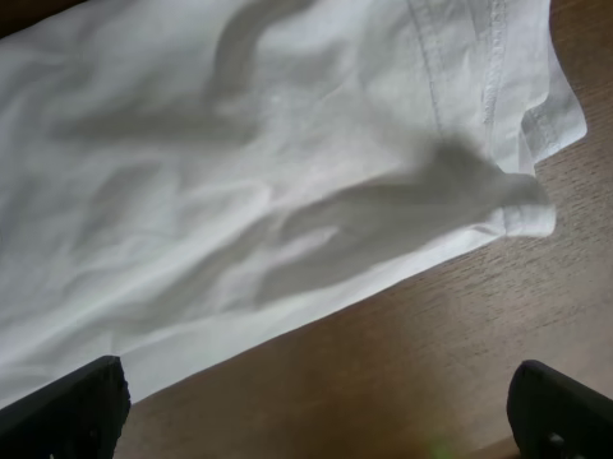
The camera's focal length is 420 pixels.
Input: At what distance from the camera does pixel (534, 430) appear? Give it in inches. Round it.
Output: 3
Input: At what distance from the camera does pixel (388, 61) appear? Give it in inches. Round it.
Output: 7
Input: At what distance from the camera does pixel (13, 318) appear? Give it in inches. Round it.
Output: 7
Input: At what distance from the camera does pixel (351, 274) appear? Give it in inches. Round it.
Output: 8
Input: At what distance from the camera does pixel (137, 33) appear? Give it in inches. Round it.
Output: 6
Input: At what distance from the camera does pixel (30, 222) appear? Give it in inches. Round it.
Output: 7
